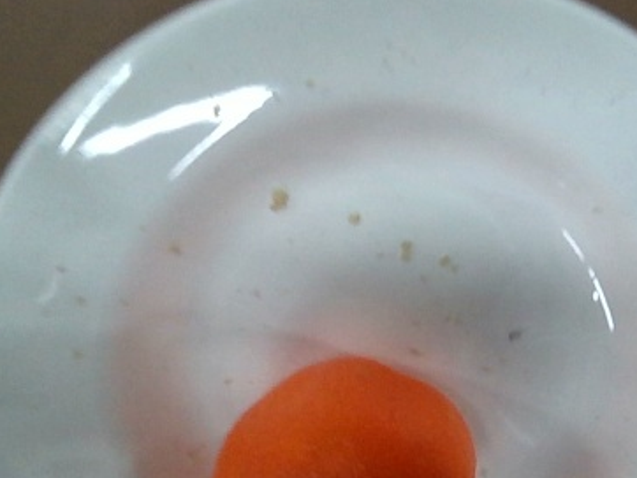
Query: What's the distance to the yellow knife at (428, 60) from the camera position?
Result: can't see any yellow knife
Query: Point to the plate.
Result: (393, 148)
Query: What distance is point (322, 174) from the camera at?
Result: 180 mm
Query: i need the depth for point (76, 23)
Result: 185 mm
